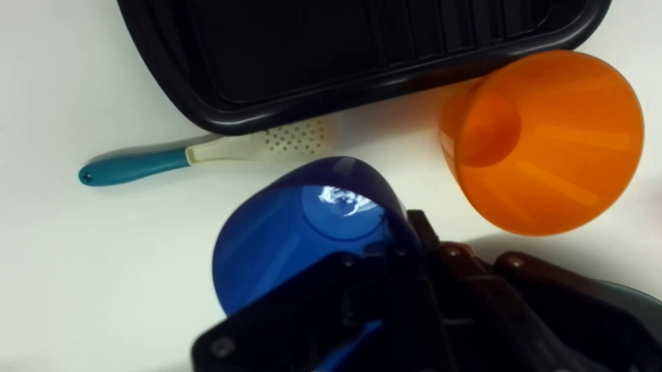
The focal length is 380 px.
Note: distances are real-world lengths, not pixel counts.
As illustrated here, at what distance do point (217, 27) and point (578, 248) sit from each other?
0.885ft

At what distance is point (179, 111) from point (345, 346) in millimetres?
179

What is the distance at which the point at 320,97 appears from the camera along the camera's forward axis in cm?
20.0

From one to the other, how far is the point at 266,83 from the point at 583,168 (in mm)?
173

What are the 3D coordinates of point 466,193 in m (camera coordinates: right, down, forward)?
(0.059, 0.003, 0.168)

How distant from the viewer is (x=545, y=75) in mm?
179

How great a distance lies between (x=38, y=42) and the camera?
8.75 inches

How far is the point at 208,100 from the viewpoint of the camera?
8.38 inches

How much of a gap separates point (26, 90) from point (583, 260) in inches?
14.67

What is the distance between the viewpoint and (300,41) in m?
0.219

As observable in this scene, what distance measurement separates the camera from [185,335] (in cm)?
27.7

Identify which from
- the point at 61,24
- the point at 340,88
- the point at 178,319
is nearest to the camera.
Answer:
the point at 340,88

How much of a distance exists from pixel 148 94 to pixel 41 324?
190mm

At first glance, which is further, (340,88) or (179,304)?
(179,304)

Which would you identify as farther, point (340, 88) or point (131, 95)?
point (131, 95)

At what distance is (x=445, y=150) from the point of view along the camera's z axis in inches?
8.35

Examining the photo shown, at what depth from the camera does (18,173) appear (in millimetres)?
244

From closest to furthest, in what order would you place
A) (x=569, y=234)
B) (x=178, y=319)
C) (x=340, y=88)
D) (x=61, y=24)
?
(x=340, y=88) < (x=61, y=24) < (x=569, y=234) < (x=178, y=319)

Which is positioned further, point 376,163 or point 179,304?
point 179,304

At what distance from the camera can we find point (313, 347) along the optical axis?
4.21 inches

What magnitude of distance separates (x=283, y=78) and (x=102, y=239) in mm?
164

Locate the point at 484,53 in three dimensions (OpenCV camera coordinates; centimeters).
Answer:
(7.5, -6.7, 19.0)

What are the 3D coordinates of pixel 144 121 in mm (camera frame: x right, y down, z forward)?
(-117, -41, 234)
